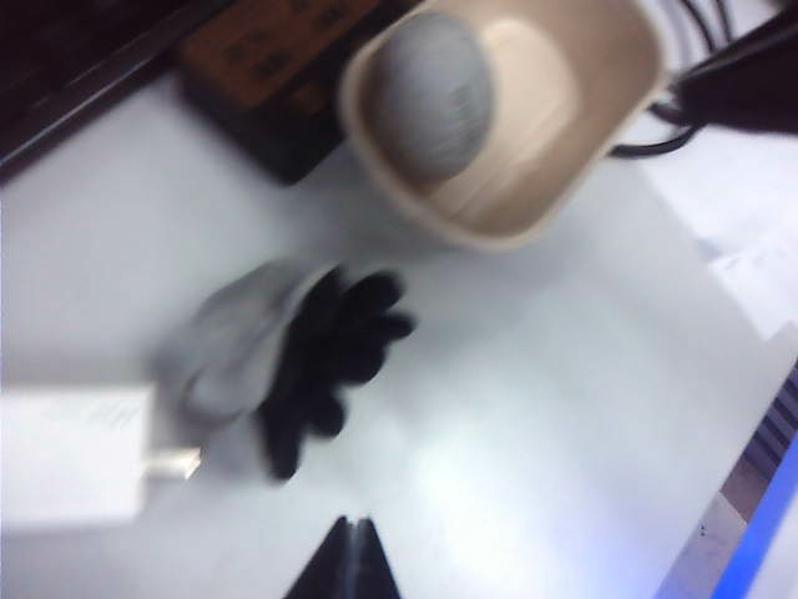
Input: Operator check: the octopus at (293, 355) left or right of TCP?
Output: For the octopus at (293, 355), it's left.
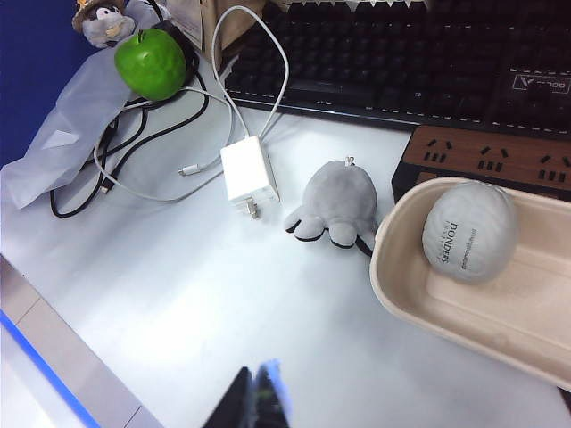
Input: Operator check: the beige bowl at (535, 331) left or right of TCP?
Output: For the beige bowl at (535, 331), it's right.
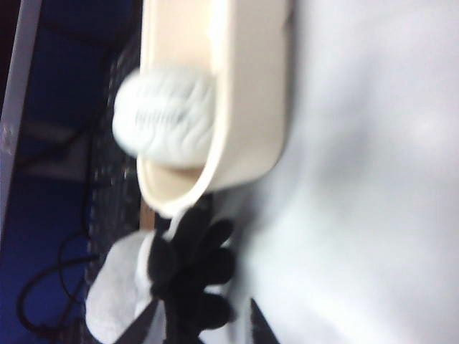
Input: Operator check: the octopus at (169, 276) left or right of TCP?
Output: For the octopus at (169, 276), it's left.
